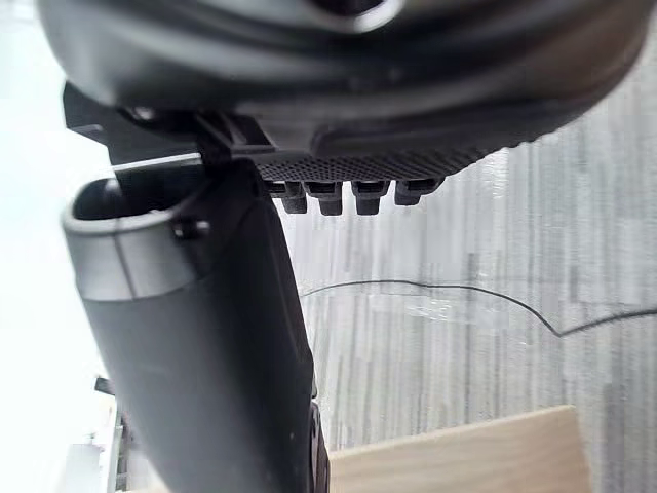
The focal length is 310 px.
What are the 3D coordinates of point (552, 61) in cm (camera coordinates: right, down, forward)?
(3.3, -2.9, 4.7)

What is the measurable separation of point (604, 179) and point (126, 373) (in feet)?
2.438

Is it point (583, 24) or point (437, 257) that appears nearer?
point (583, 24)

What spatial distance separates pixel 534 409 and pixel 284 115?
756mm

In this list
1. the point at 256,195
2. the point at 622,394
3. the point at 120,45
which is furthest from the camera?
the point at 622,394

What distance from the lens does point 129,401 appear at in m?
0.054

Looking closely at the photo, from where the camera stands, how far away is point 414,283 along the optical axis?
0.897 m

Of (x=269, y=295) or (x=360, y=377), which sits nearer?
(x=269, y=295)

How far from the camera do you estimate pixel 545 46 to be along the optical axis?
0.147 feet

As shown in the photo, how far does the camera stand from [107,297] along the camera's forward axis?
0.149ft

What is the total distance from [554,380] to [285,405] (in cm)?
69.9

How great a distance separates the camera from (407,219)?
37.69 inches

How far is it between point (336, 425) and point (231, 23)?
126.5 cm

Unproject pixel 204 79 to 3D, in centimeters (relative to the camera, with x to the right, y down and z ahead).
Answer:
(-1.8, -2.4, 4.4)

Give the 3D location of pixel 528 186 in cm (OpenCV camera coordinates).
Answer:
(41.7, -13.7, 67.1)

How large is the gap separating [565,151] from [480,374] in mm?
502

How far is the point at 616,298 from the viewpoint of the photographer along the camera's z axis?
1.710ft

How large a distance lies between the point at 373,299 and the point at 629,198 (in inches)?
26.82

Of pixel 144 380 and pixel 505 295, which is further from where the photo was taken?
pixel 505 295

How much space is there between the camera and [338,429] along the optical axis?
43.40 inches

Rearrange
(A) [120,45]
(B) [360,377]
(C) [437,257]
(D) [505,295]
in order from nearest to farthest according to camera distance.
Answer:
1. (A) [120,45]
2. (D) [505,295]
3. (C) [437,257]
4. (B) [360,377]

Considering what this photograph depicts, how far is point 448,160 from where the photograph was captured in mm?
72

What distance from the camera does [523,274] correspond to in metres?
0.654
